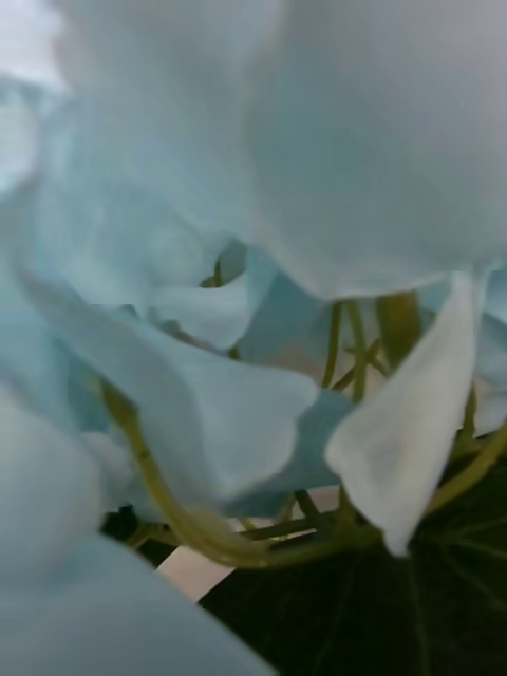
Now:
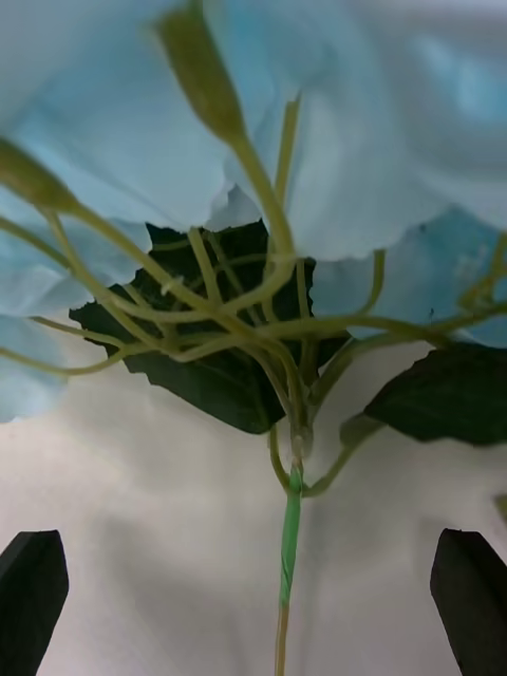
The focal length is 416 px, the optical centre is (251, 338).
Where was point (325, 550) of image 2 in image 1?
out of view
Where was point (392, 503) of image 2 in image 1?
out of view
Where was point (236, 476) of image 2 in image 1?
out of view
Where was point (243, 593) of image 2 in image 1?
out of view
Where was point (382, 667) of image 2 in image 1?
out of view
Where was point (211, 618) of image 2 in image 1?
out of view
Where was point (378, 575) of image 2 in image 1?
out of view
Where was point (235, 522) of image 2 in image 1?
out of view
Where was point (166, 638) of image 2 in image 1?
out of view
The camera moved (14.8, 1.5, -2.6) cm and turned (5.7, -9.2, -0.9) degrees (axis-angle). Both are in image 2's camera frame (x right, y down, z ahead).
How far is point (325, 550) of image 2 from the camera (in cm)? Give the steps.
Match in image 1: out of view, so can't triangulate
Depth by eye ≈ 12.5 cm
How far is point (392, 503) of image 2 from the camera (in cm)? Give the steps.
Match in image 1: out of view, so can't triangulate
Depth by eye ≈ 12.1 cm
